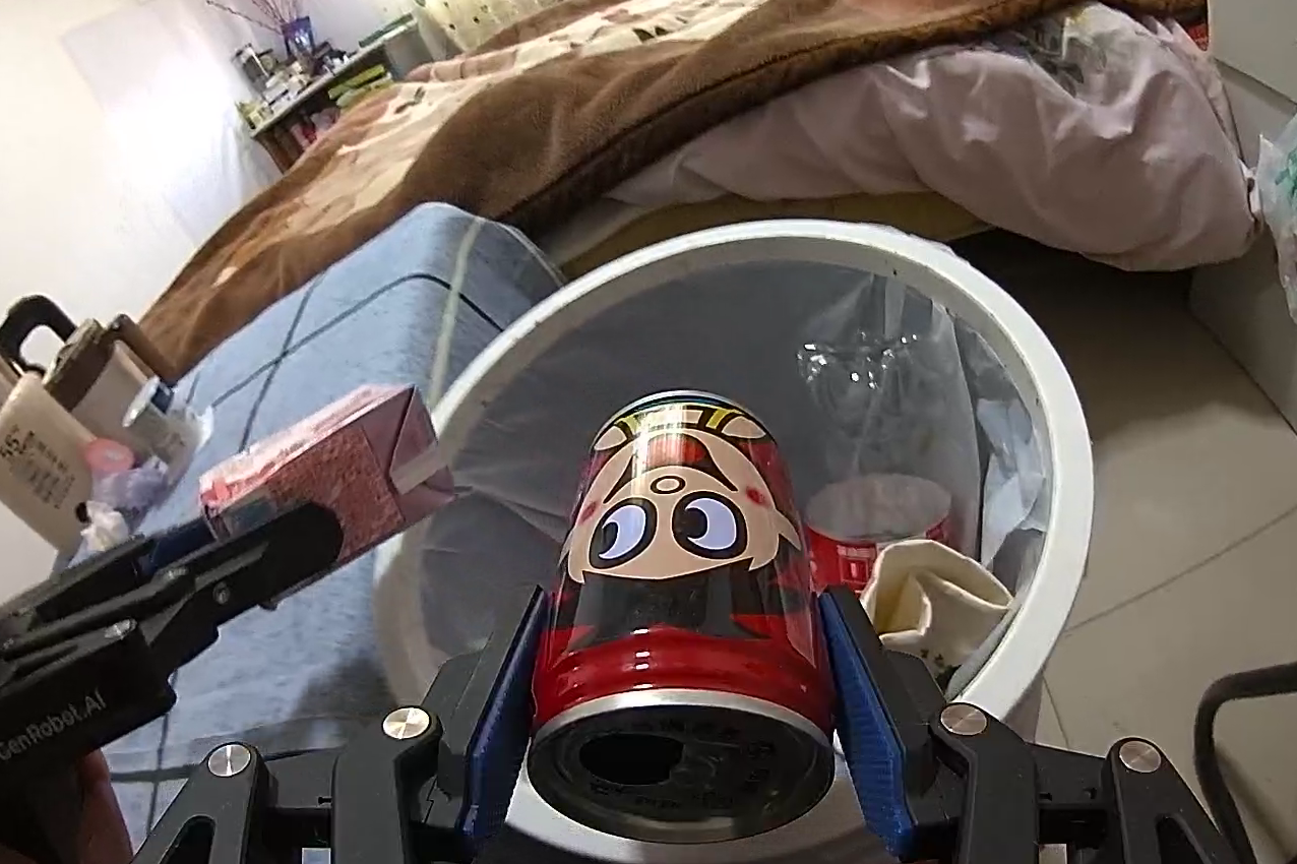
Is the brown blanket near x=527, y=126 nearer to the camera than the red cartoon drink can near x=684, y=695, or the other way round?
red cartoon drink can
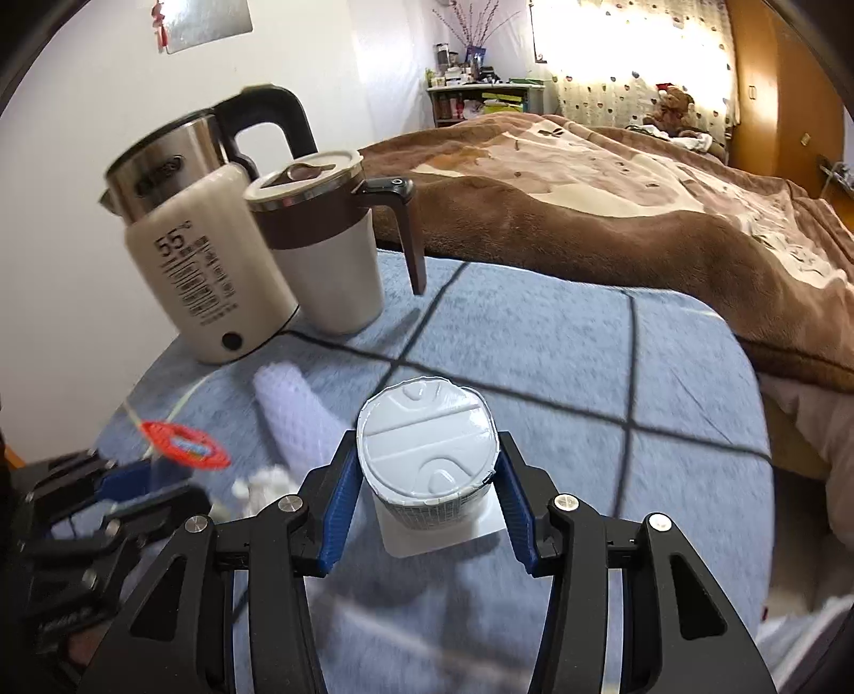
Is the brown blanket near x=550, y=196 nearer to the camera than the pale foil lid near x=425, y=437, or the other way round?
pale foil lid
